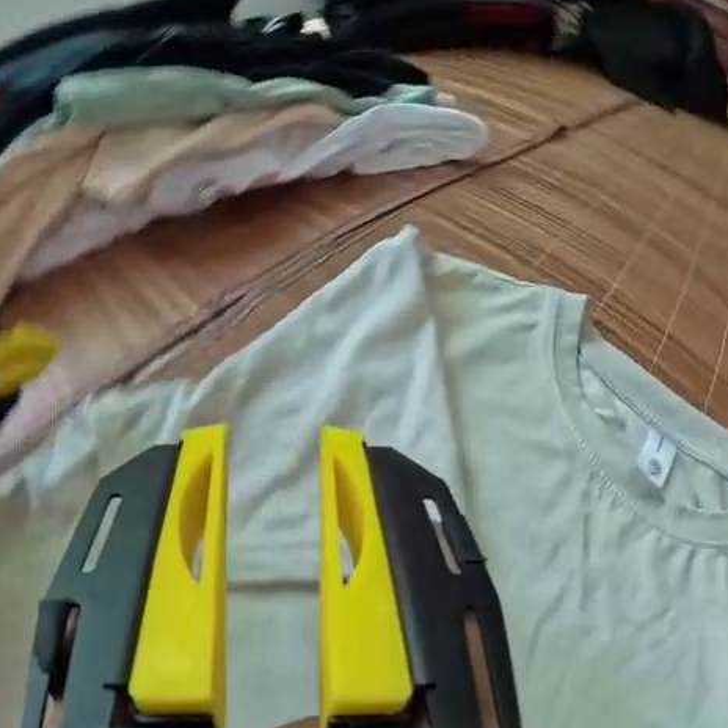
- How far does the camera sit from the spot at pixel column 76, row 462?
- 8.9 inches
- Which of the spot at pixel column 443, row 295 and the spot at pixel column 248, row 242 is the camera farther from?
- the spot at pixel column 248, row 242
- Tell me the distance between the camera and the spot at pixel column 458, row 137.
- 17.8 inches
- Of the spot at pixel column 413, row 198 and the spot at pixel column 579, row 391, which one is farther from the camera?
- the spot at pixel column 413, row 198
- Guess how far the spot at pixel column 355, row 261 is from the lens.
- 14.0 inches
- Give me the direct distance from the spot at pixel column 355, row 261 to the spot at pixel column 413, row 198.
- 4.6 inches
